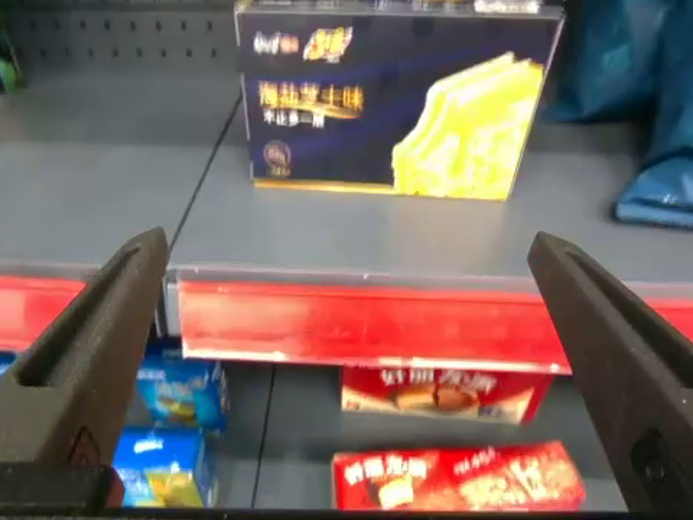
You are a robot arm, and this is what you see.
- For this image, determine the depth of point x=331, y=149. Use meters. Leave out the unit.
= 0.289
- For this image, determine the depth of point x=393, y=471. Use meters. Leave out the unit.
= 0.487
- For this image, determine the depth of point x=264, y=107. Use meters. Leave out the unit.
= 0.275
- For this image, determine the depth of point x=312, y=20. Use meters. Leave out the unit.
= 0.245
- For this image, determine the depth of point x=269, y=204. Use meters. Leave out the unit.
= 0.295
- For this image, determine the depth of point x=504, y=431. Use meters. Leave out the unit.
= 0.628
